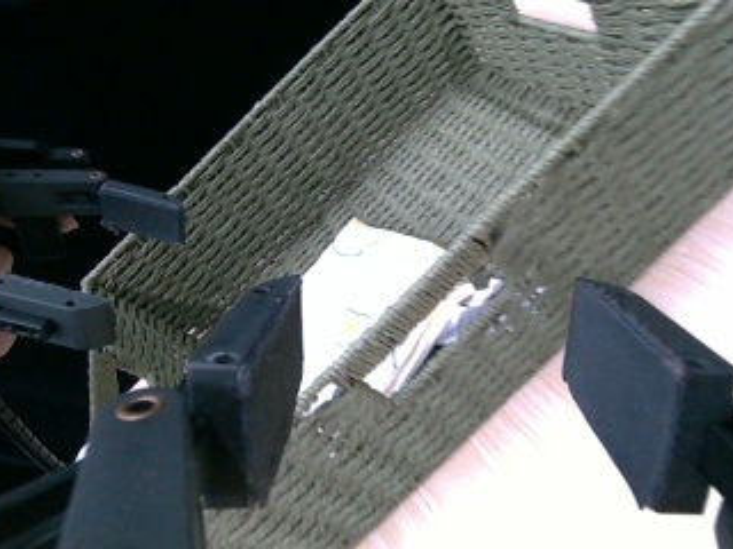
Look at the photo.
Question: What's the range from the camera to the point at (195,323)?
Answer: 46.9 centimetres.

Question: Less than 3 centimetres between the lens and the point at (42,515)?
Answer: Nope.

Question: Camera-to-point at (342,284) range?
Answer: 38.2 centimetres.

Question: By what amount is the point at (447,275) deeper than the point at (615,396)?
Answer: 13.0 centimetres.

